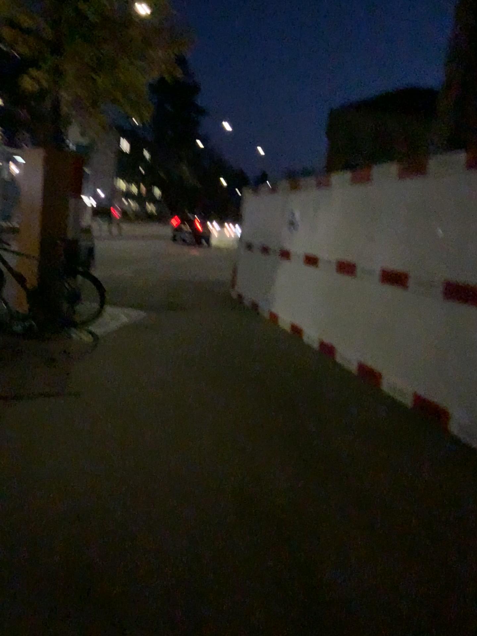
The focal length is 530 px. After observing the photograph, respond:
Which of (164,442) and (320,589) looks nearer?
(320,589)

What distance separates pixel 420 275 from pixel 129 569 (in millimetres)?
3444

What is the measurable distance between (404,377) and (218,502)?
8.47 feet

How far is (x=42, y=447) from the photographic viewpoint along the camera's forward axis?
3.05 m

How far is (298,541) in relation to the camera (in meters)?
2.41

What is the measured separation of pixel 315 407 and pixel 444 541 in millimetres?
1867

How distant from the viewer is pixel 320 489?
2936mm

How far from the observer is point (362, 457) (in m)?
3.44

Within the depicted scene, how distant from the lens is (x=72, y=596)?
189 cm

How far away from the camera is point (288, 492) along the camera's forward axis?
2.86m

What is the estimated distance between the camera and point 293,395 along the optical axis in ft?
15.1

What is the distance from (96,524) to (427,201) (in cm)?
359

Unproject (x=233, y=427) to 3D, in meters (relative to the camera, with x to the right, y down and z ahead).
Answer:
(-0.03, 0.81, 3.70)

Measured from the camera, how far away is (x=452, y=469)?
3404 millimetres

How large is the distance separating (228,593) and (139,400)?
2153mm

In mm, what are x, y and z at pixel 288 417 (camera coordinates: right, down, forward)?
(385, 810, 4031)

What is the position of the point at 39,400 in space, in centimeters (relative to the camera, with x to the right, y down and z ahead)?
(-141, 64, 378)

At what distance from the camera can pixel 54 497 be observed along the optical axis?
2.55m

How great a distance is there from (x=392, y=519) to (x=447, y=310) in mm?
2018
